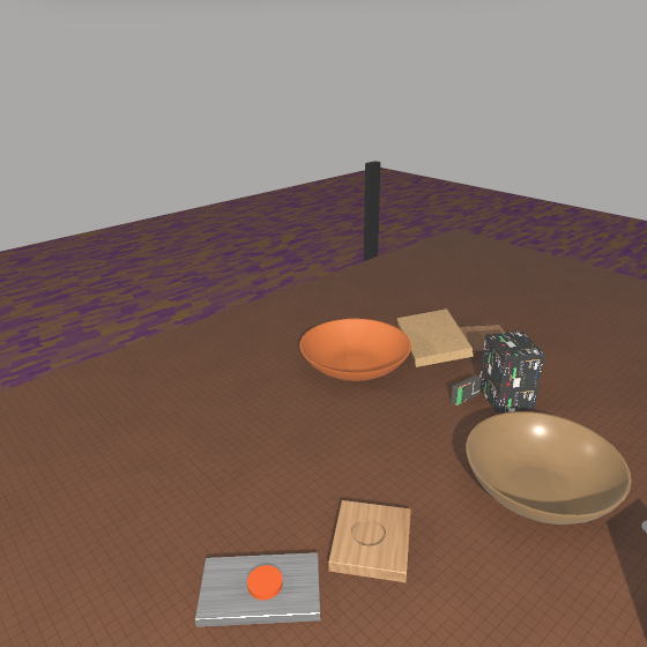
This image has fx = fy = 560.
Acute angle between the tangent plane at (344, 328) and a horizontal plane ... 53°
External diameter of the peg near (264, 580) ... 3.5cm
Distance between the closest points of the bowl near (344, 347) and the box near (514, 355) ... 11.2cm
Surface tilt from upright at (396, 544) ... 90°
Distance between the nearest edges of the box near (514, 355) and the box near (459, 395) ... 0.6cm
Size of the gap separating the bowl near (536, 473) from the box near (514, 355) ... 6.4cm
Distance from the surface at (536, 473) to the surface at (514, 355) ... 16.3cm
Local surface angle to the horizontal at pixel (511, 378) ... 90°
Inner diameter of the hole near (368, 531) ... 3.8cm
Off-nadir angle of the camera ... 63°
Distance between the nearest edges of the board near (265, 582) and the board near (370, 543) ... 1.1cm
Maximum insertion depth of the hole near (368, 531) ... 0.6cm
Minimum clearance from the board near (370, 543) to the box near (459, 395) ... 23.6cm
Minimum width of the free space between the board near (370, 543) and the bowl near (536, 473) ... 8.4cm
